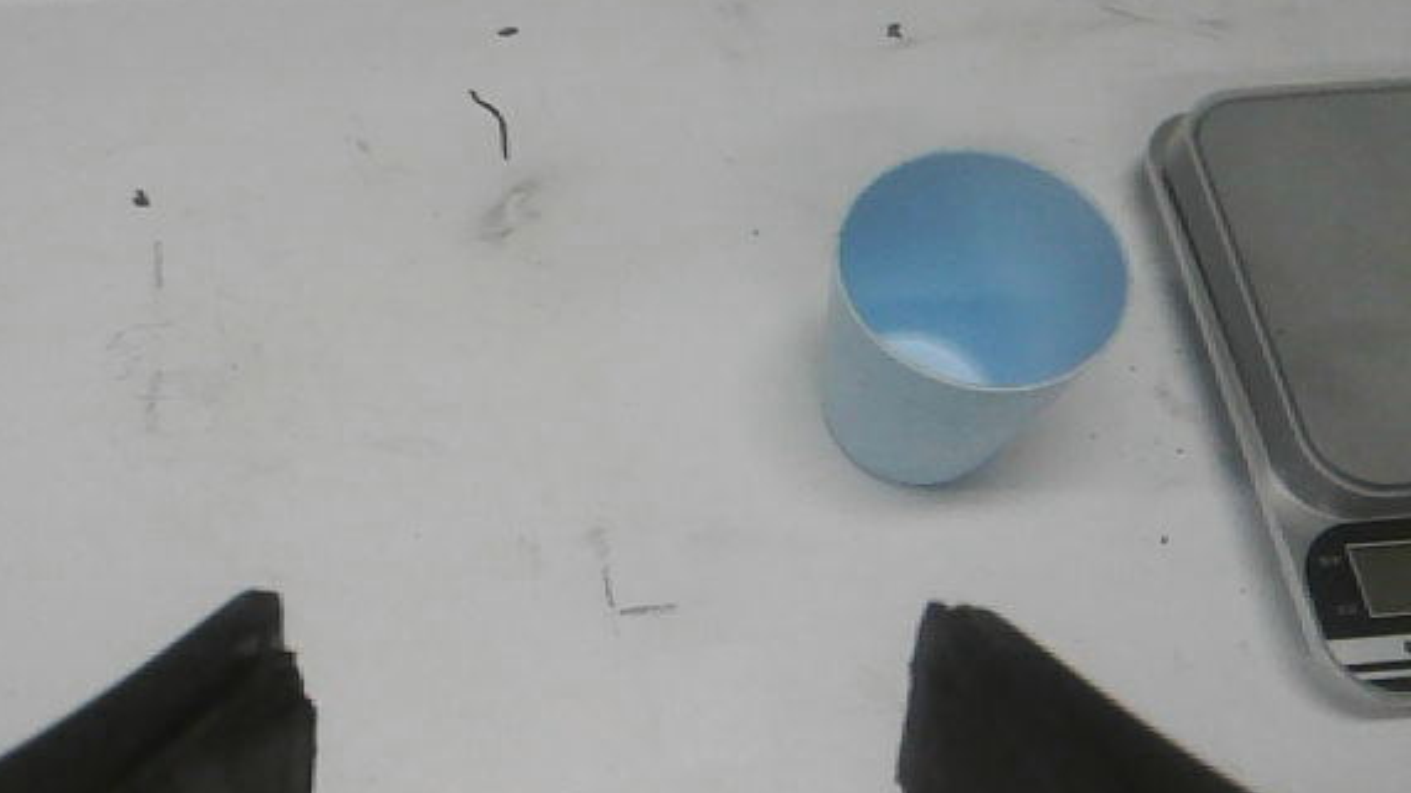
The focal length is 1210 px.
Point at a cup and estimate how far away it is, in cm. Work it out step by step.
Position in the image: (979, 270)
Opposite edges: (828, 424), (1067, 185)
Apparent size = √((1067 - 828)² + (424 - 185)²) = 338 px
Actual size ≈ 9.6 cm
Distance from the camera = focal length × actual size / apparent size = 1210 × 9.6 / 338 = 34.4 cm
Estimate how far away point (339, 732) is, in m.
0.338
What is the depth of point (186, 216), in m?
0.419
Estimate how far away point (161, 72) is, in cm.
44.9
